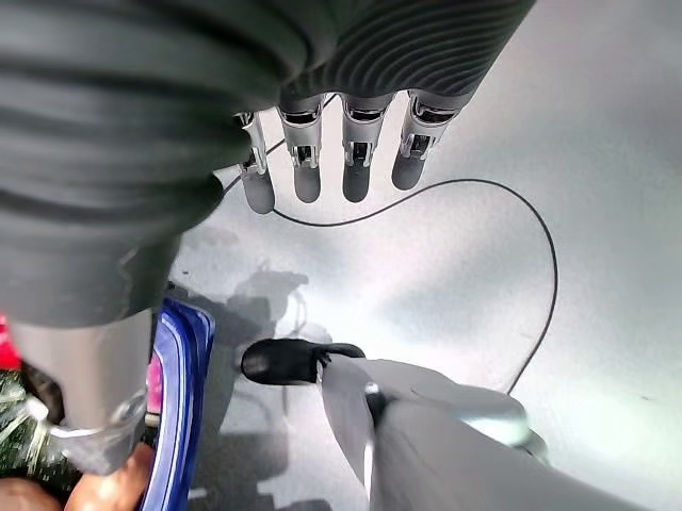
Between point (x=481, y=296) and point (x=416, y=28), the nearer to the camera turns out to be point (x=416, y=28).
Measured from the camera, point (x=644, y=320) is 60.3 cm away.
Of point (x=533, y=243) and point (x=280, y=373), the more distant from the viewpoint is point (x=533, y=243).
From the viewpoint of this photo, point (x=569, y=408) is 56.2 cm away.
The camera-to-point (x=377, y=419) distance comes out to 17.8 cm.
